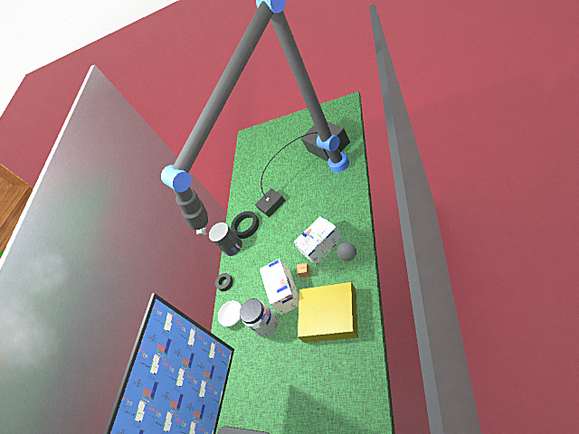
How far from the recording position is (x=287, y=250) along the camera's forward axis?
1476mm

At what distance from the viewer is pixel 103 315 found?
147.7 centimetres

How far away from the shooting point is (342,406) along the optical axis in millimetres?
1131

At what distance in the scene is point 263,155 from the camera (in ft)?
5.882

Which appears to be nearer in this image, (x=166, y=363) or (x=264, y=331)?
(x=166, y=363)

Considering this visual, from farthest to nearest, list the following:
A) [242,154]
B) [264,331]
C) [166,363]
[242,154]
[264,331]
[166,363]

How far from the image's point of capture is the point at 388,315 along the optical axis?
210.6 cm

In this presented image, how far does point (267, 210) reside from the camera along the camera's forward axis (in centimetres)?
156.9

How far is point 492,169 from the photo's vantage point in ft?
7.609

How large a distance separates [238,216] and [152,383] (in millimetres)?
813

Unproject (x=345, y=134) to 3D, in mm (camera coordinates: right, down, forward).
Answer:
(194, -291, 1599)

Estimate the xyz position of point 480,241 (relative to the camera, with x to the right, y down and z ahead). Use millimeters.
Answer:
(878, 114, 2129)

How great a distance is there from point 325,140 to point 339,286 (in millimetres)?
487

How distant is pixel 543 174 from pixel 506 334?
0.812 meters

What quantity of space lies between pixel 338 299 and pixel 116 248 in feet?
2.777

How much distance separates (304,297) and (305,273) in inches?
3.75

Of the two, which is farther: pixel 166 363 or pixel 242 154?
pixel 242 154

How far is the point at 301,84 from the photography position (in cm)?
131.3

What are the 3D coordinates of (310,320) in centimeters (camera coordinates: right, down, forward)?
(5.7, 28.5, 124.7)

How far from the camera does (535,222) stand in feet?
6.818

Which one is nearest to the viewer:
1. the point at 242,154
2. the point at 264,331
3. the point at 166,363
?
the point at 166,363

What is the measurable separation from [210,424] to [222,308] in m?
0.422
